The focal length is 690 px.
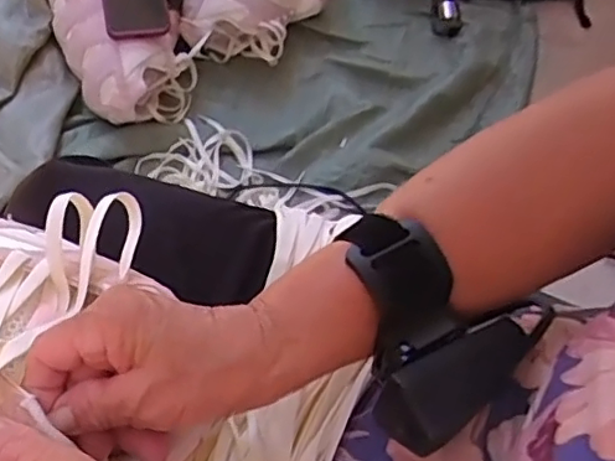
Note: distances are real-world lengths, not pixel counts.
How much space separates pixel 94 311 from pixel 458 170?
17.0 cm

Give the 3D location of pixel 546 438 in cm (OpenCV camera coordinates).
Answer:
(8.2, 7.5, 26.5)

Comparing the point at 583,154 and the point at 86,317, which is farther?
the point at 583,154

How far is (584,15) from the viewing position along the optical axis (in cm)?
121.7

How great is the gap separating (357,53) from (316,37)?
0.070 meters

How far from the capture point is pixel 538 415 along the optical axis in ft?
0.908

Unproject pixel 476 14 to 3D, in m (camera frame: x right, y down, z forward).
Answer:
(0.249, -0.334, 1.169)

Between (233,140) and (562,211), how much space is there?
68.7cm

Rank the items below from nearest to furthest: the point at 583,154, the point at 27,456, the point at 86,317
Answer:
the point at 27,456
the point at 86,317
the point at 583,154

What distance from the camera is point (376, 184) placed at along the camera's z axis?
953mm

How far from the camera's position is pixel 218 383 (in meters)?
0.275

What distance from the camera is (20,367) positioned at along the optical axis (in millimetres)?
283

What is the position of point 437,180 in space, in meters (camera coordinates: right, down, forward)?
(0.054, -0.021, 0.323)

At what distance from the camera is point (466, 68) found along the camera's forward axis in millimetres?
1057

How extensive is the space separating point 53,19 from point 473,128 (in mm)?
603

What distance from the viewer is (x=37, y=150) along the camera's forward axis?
832mm

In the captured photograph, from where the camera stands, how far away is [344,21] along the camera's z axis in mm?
1119

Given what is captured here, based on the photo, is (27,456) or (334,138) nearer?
(27,456)

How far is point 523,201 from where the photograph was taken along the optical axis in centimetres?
31.4

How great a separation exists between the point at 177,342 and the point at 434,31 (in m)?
0.983

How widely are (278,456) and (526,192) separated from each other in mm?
173

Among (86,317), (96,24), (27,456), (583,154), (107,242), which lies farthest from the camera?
(96,24)

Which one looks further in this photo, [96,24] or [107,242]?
[96,24]
